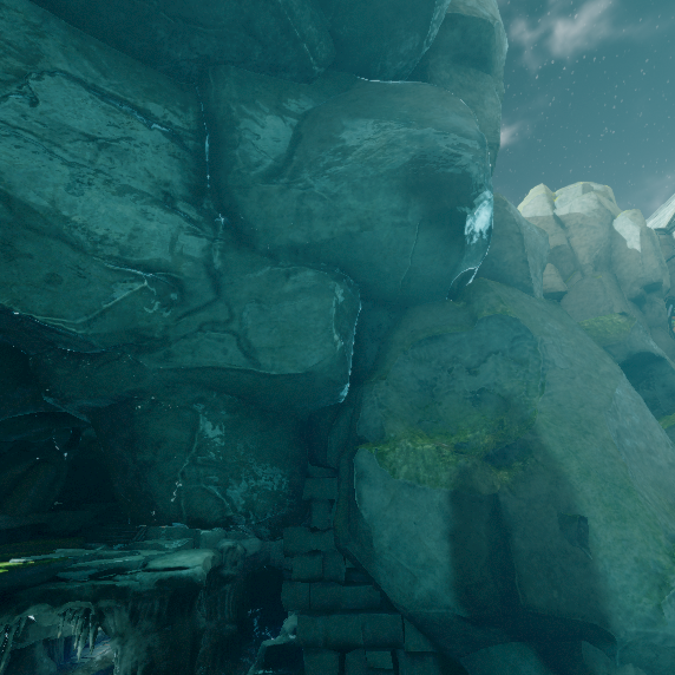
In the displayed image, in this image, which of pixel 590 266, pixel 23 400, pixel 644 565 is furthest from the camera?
pixel 590 266

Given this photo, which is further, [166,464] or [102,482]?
[102,482]

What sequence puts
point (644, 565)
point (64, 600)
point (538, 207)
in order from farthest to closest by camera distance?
1. point (538, 207)
2. point (64, 600)
3. point (644, 565)

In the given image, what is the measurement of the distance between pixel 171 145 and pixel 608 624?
775cm

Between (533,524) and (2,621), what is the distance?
71.8 ft

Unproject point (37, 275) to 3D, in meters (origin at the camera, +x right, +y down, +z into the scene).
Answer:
(-3.58, -0.74, 4.55)

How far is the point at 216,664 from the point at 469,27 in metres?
31.3

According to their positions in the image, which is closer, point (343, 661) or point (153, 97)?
point (153, 97)

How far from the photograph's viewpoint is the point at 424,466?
463 cm

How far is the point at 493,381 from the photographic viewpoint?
578 cm

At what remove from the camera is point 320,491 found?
7287 millimetres

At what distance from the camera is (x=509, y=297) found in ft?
22.2

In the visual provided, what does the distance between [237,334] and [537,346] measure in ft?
15.1

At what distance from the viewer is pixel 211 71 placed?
580 cm

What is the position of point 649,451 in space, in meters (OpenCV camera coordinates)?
(4.41, 1.61, 5.27)

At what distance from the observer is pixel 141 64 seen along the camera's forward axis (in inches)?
219

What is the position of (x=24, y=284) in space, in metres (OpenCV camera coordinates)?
(-3.69, -0.62, 4.51)

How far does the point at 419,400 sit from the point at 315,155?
13.5ft

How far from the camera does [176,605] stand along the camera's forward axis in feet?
61.4

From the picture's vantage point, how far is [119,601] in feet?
59.1

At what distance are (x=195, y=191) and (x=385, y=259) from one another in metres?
3.17

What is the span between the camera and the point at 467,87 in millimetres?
7883

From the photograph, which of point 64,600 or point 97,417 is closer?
point 97,417
